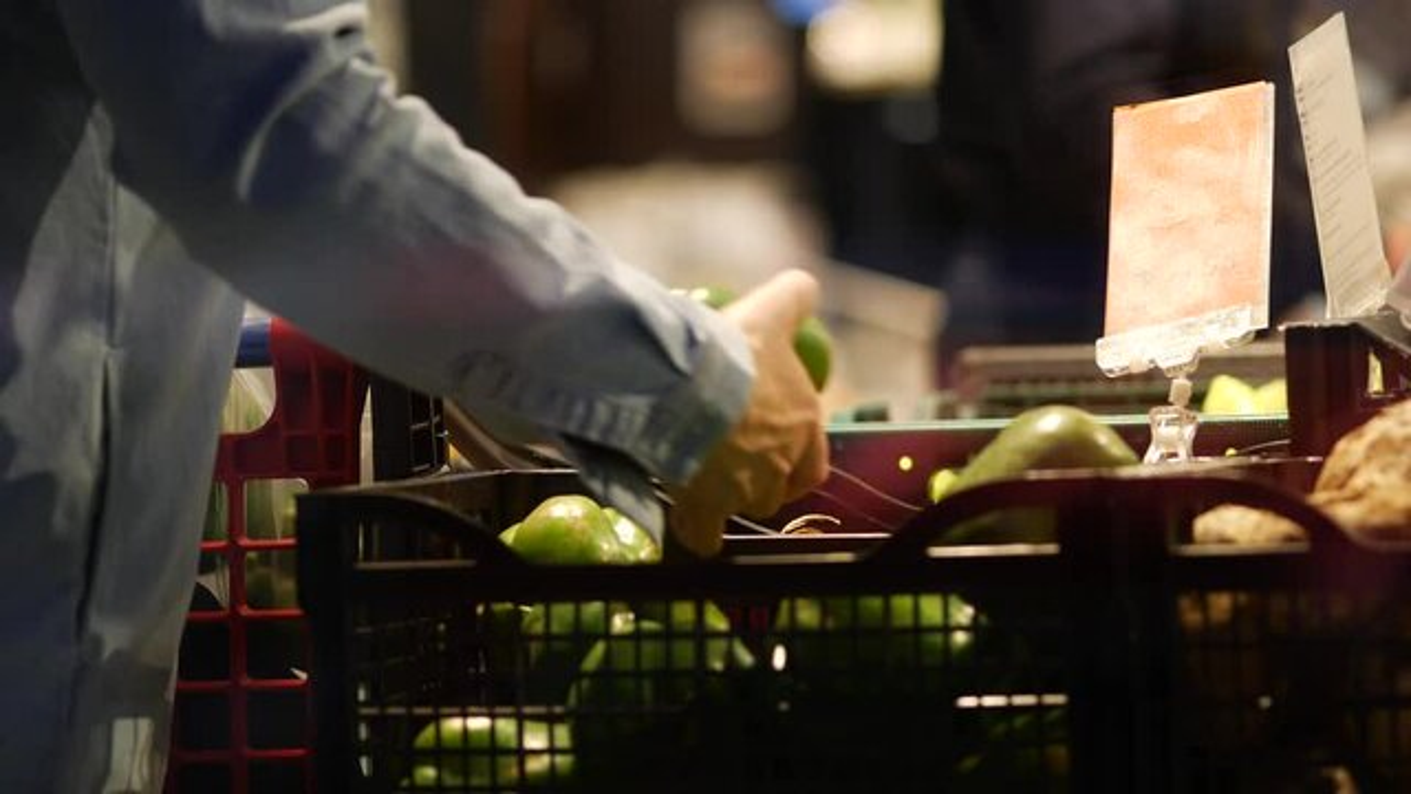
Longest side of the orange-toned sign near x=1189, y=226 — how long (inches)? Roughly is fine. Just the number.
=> 7
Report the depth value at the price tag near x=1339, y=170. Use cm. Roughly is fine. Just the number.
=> 219
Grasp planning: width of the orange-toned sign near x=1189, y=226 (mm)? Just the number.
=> 99
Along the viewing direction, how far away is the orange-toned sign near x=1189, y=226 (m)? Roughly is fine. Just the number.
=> 2.22
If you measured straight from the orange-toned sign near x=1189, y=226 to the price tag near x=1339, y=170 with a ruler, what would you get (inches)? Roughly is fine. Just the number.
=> 4
